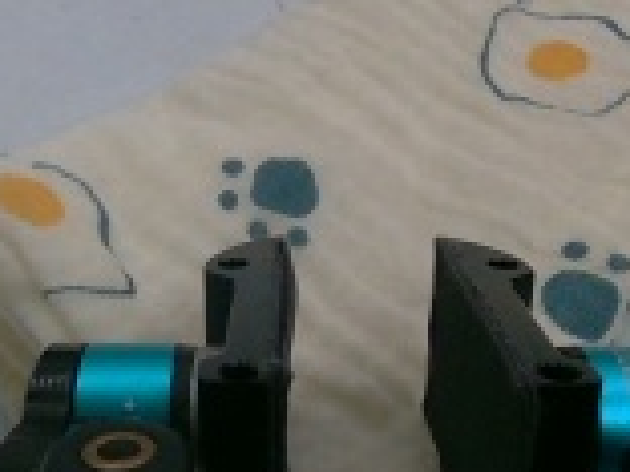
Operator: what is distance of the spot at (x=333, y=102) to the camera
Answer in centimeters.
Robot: roughly 13.2 cm
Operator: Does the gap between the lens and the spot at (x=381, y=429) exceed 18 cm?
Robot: no
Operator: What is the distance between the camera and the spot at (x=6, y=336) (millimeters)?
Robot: roughly 99 mm
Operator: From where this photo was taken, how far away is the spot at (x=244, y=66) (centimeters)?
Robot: roughly 12.6 cm
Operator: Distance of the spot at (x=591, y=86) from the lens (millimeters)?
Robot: roughly 140 mm
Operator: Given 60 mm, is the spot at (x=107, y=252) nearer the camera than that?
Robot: no
